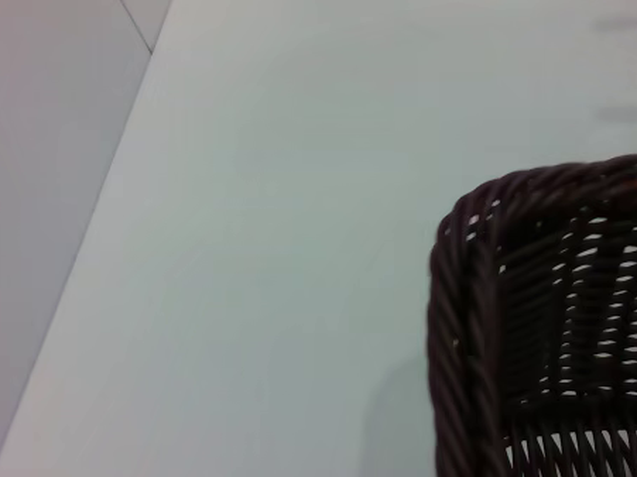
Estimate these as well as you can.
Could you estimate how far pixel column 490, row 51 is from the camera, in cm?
48.9 centimetres
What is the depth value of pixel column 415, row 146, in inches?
18.2 inches
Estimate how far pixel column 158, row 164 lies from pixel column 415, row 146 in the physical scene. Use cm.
15.7 centimetres
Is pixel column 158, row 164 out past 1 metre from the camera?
No
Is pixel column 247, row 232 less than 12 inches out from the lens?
No
